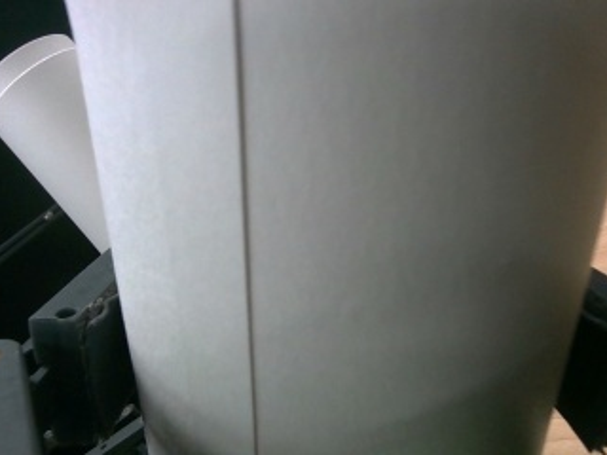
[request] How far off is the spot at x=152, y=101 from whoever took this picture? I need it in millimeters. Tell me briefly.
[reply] Approximately 48 millimetres.
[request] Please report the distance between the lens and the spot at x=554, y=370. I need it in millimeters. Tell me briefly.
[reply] Approximately 66 millimetres.
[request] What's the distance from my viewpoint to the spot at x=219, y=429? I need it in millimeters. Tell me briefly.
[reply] Approximately 63 millimetres.
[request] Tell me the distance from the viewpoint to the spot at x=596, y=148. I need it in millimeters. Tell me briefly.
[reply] I'd say 50 millimetres.
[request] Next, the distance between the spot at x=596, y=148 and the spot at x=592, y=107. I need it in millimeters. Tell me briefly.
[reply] I get 6 millimetres.
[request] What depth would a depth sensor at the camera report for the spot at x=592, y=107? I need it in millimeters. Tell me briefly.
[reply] About 48 millimetres from the camera.
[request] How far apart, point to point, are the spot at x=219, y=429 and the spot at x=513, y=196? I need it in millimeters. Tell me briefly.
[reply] Roughly 53 millimetres.
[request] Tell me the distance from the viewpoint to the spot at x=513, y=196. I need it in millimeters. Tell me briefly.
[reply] It's 49 millimetres away.
